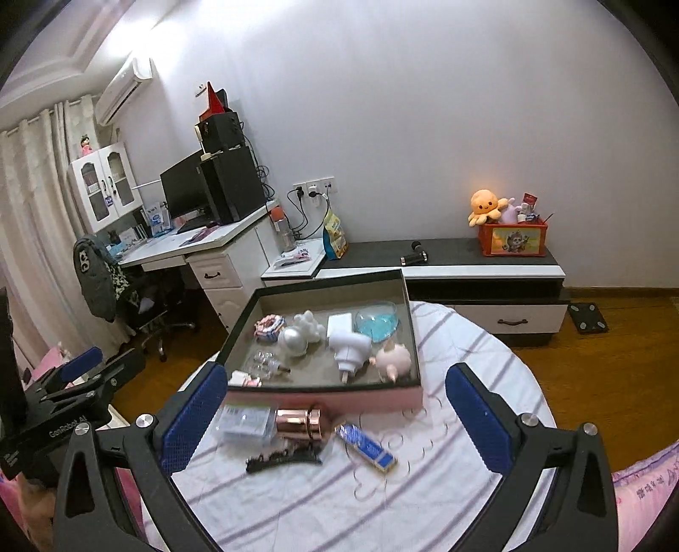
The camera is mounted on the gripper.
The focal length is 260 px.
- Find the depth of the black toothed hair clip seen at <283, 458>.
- 25.5 centimeters
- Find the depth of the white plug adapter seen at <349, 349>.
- 32.9 centimeters
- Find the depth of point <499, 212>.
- 94.2 centimeters
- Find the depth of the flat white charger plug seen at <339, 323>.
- 40.8 centimeters
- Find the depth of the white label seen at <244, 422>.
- 27.9 centimeters
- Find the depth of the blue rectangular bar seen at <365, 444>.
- 24.7 centimeters
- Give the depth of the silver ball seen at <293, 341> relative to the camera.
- 37.7 centimeters
